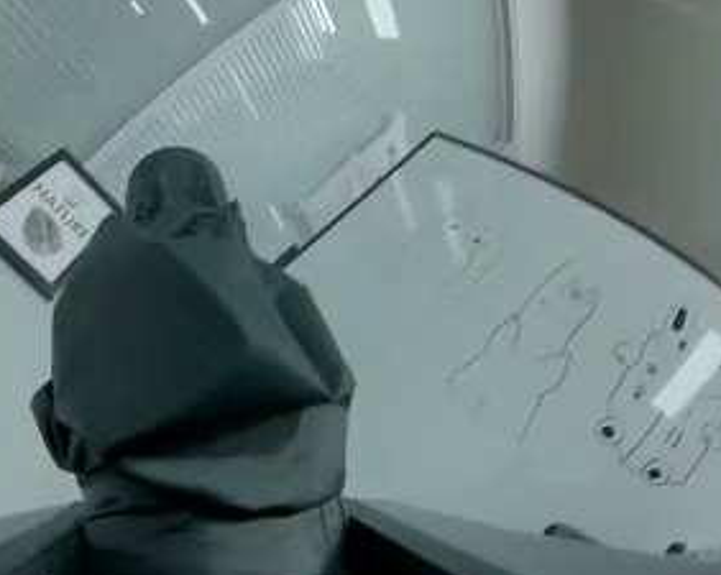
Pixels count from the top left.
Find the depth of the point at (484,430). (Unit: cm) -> 75.4 cm.
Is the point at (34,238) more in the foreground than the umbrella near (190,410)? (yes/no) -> No.
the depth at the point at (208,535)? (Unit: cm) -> 7.6 cm.
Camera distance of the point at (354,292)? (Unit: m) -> 1.011 m.
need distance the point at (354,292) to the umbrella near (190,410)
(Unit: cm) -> 93.2 cm.
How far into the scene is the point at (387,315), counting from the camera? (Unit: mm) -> 947 mm.
